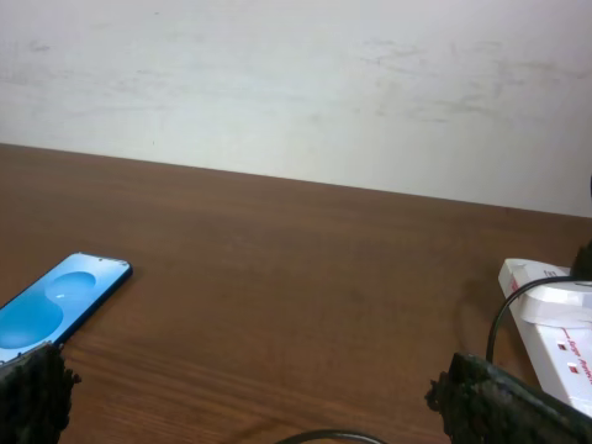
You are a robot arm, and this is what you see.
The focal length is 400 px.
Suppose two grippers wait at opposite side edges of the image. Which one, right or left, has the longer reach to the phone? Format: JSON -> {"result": "right"}
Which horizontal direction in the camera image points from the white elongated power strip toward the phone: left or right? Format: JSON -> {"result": "left"}
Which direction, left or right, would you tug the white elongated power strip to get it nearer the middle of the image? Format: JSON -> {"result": "left"}
